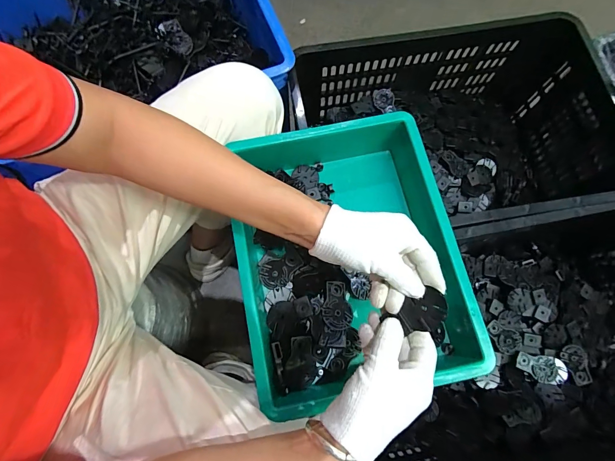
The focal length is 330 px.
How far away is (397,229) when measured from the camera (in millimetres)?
310

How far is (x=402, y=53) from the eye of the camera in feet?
2.001

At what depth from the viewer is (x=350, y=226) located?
30.0cm

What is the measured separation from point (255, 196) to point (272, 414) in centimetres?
23.1

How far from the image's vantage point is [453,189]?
26.19 inches

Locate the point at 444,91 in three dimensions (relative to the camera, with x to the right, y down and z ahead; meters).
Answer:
(0.303, -0.306, 0.730)

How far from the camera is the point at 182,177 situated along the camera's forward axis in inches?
12.27

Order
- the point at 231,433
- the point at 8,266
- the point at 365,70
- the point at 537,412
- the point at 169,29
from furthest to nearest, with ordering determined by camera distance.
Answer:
the point at 365,70, the point at 169,29, the point at 537,412, the point at 231,433, the point at 8,266

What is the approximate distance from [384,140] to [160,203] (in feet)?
1.075

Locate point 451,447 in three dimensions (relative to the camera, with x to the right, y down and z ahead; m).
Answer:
(0.239, 0.361, 0.550)

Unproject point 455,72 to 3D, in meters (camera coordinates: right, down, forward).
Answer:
(0.308, -0.328, 0.686)

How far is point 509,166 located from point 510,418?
0.489 metres

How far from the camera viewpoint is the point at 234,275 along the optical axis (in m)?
0.782

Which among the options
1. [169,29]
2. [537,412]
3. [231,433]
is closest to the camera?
[231,433]

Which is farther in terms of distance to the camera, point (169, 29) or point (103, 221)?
point (169, 29)

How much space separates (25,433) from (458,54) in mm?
837

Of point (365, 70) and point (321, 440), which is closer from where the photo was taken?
point (321, 440)

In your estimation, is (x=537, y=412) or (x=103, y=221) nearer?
(x=103, y=221)

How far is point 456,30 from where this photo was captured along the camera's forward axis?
58.0 centimetres

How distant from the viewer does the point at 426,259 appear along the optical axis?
31.3 cm

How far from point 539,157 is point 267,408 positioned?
2.459 feet

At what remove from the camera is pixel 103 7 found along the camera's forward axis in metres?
0.592

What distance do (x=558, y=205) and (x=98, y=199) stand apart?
2.141 ft
